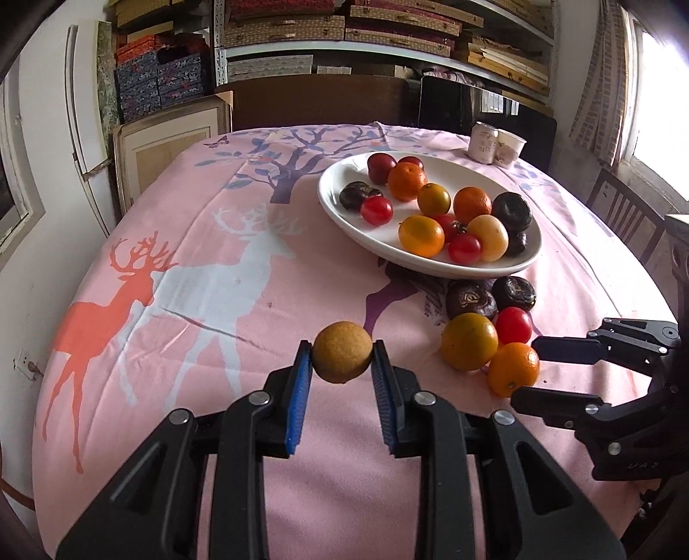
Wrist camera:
Question: Width across the small tan round fruit, please.
Answer: 2.6 cm

Question: Which has the lower depth value, the small tan round fruit or the pink deer-print cloth?
Answer: The small tan round fruit

